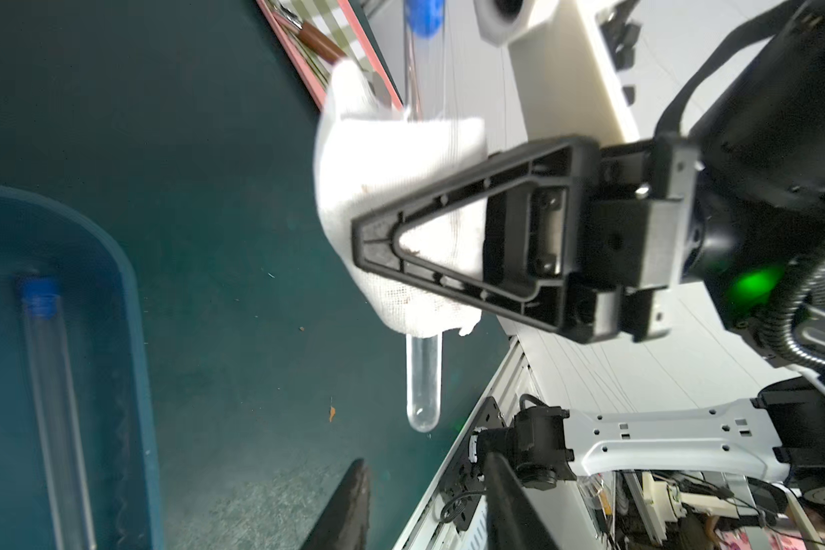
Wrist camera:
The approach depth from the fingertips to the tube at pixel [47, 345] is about 0.104 m.
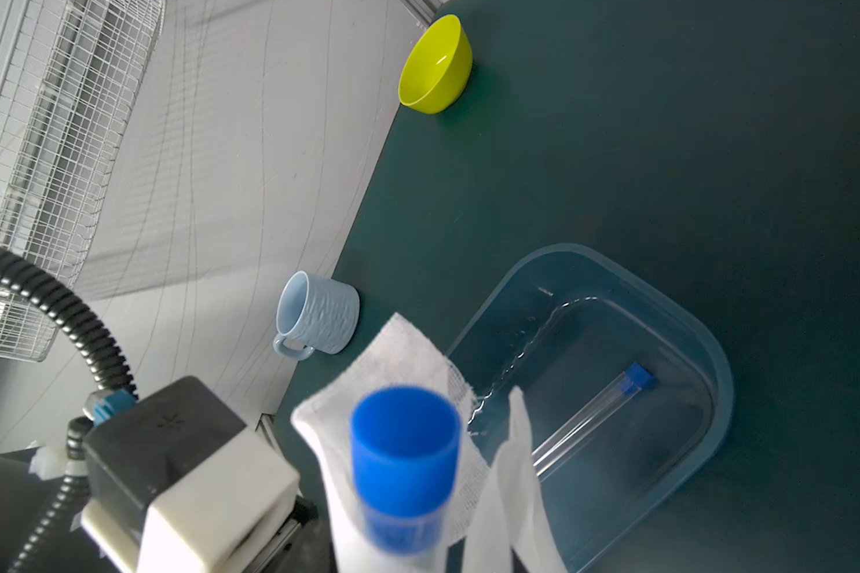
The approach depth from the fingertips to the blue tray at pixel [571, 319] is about 0.225 m.
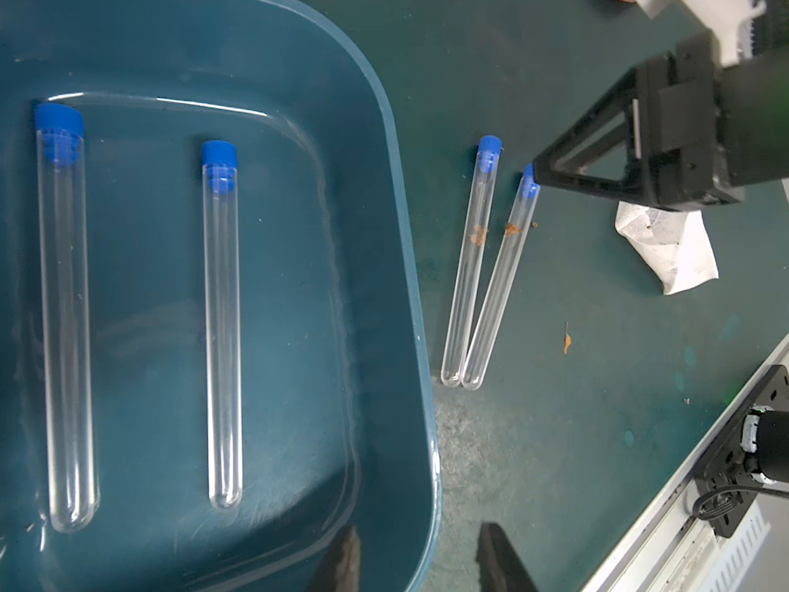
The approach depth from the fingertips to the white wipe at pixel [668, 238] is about 0.272 m.
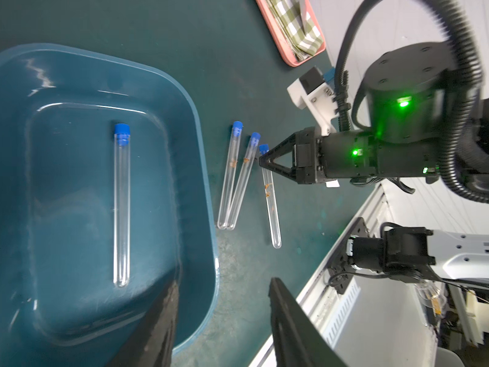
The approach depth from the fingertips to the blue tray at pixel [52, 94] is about 0.145 m.
